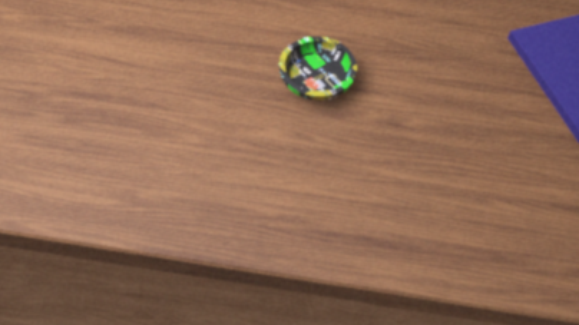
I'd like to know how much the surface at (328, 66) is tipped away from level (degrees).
Approx. 1 degree
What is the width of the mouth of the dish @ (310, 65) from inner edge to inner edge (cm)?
Approx. 6 centimetres
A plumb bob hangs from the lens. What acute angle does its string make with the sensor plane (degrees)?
Approx. 58 degrees
